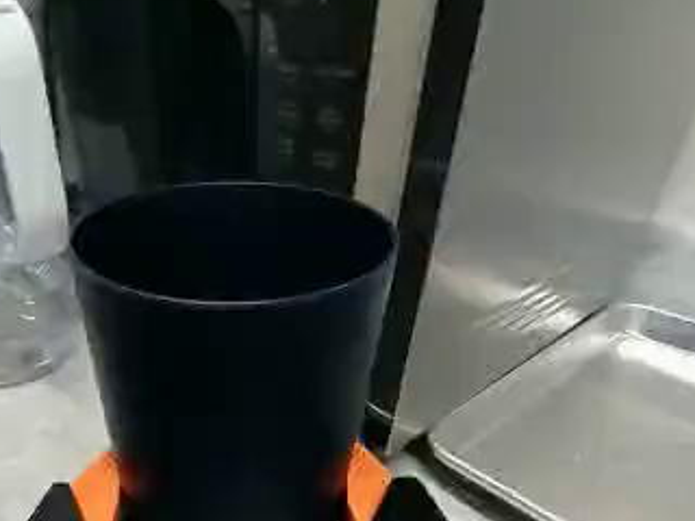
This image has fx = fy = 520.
quick q: the metal tray at [687, 448] under 800mm from the cam? -> Yes.
How do the surface at [667, 491] and the held black cup at [231, 391] compare, which is closer to the camera? -> The held black cup at [231, 391] is closer to the camera.
So how far away from us is the surface at [239, 367] in this picture? -> Roughly 99mm from the viewpoint.
